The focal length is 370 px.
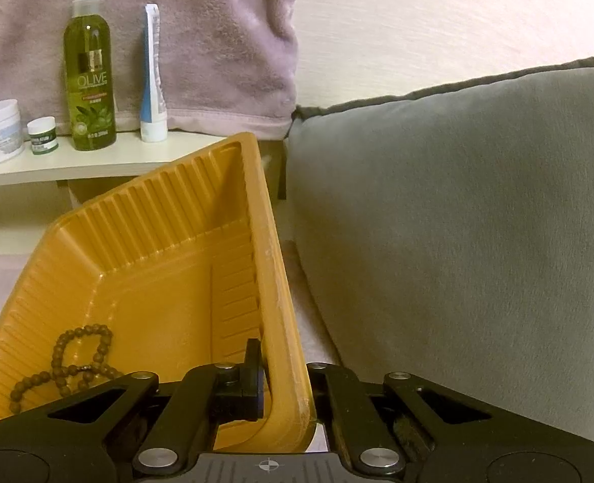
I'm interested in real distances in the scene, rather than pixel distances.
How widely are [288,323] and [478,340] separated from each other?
0.128 m

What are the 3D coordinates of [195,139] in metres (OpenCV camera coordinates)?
(-0.102, -0.105, 0.367)

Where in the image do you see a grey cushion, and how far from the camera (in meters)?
(471, 222), 0.191 meters

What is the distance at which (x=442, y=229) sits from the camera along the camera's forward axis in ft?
0.672

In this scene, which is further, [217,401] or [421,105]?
[421,105]

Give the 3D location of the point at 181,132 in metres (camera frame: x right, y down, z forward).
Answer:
(-0.121, -0.116, 0.376)

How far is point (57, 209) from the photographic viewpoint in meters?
0.407

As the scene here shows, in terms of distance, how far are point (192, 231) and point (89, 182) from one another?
128 millimetres

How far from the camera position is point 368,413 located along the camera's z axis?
0.071 meters

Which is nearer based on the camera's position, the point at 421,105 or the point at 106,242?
the point at 421,105

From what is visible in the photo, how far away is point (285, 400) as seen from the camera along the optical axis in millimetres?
85

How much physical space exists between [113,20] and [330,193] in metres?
0.273

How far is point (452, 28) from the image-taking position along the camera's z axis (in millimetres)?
397

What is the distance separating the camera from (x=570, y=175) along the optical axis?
15.2 cm

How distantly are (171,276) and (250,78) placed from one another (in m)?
0.221

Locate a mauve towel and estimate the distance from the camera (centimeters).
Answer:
(168, 9), 30.4 centimeters

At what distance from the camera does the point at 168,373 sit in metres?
0.190

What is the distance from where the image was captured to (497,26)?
0.397 meters

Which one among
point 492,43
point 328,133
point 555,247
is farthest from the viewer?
point 492,43
